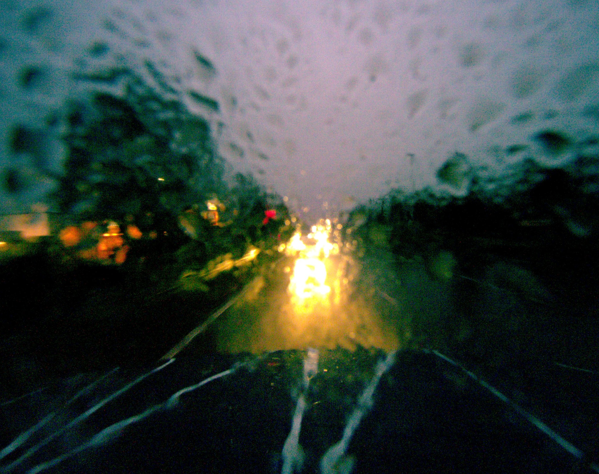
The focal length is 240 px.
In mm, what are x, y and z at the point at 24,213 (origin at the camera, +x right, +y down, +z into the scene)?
(-43339, -3771, 40556)

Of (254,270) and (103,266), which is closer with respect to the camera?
(254,270)

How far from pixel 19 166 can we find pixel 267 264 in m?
8.73

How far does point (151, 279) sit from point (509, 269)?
2312 centimetres

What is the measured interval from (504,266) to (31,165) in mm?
19246

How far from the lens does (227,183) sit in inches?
365

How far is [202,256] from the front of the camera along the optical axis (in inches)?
1242

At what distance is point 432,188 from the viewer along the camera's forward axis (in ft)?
243

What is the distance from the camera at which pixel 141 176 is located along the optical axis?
17.2 ft

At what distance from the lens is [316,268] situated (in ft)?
52.1

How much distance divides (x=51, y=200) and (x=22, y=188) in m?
1.76

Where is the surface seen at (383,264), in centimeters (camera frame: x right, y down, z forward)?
(377, 120, 1028)

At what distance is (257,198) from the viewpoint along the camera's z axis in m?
20.2

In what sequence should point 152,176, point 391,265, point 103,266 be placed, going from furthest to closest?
point 103,266, point 391,265, point 152,176

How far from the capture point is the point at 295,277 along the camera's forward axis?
330 inches

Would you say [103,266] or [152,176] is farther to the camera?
[103,266]

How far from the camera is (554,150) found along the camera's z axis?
91.9ft

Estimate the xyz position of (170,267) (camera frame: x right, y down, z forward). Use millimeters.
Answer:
(-11971, 2792, 23153)

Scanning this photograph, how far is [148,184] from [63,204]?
4190mm

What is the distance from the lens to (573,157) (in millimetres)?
27544

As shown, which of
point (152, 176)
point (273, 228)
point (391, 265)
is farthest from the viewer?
point (273, 228)

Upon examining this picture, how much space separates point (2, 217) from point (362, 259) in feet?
191

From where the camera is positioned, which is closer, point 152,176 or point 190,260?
point 152,176
